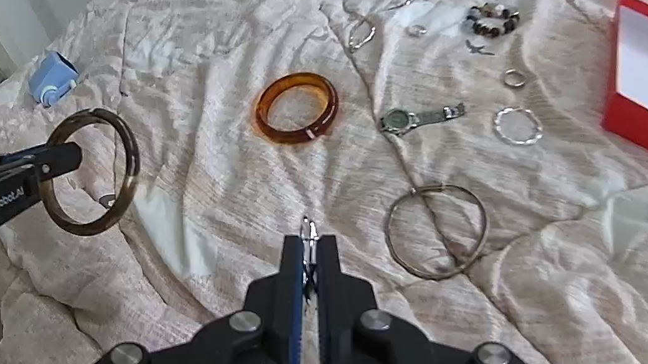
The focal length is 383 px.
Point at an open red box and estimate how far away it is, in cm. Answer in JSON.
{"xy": [620, 94], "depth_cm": 21.4}
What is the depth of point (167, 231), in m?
0.27
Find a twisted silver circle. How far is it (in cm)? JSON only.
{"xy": [520, 126], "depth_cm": 26.8}
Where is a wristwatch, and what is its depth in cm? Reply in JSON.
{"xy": [418, 117], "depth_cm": 30.2}
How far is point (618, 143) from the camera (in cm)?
22.8
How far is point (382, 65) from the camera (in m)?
0.34
